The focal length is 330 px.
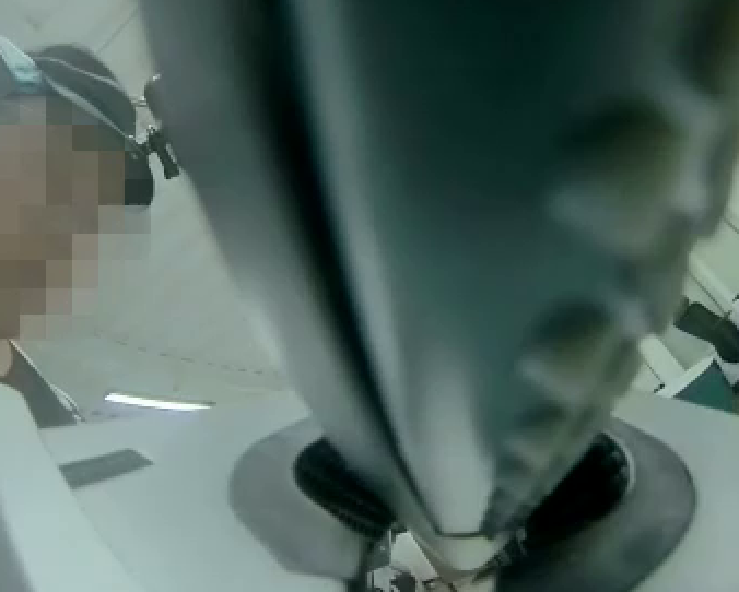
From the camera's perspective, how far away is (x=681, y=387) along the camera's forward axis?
1.839 metres

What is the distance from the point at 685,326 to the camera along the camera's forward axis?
7.117 feet

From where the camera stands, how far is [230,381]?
147.15 inches

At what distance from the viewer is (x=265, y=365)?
3.970m

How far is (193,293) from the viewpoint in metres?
2.603

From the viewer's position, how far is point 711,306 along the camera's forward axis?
2153mm

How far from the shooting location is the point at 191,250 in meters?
2.249

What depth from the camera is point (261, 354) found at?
372.6 cm

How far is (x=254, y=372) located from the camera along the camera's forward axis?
13.173 feet
